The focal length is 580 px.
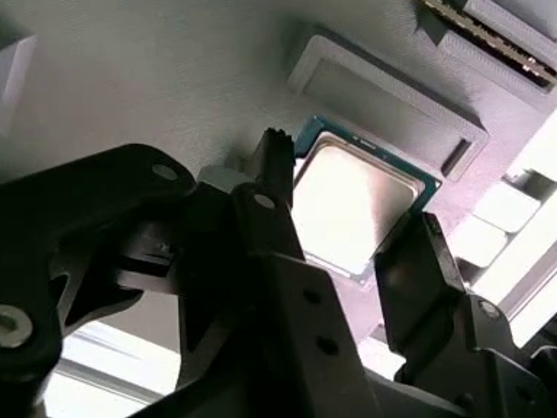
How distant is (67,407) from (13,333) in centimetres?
21.1

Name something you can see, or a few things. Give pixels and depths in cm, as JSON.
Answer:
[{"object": "cpu", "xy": [354, 201], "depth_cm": 14.5}]

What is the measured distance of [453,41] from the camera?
13.7 cm

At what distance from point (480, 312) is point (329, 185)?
4.8cm

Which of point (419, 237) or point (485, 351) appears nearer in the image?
point (485, 351)

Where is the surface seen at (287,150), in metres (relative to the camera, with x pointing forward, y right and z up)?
(0.140, 0.002, 0.014)

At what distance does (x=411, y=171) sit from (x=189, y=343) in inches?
2.76

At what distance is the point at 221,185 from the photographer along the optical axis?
123 millimetres

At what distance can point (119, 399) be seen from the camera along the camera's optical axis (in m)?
0.250

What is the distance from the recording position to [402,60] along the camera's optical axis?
0.162m

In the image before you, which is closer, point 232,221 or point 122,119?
point 232,221

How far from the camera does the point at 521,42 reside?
13.6 cm

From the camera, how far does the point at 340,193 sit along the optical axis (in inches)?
5.67

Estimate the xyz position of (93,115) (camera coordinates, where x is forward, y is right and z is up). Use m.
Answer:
(0.176, -0.055, 0.028)

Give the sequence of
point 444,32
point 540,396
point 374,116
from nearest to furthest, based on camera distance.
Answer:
point 540,396 → point 444,32 → point 374,116

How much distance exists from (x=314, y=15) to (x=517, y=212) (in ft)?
0.317

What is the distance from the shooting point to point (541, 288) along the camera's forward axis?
209 mm

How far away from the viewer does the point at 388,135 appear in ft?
0.548
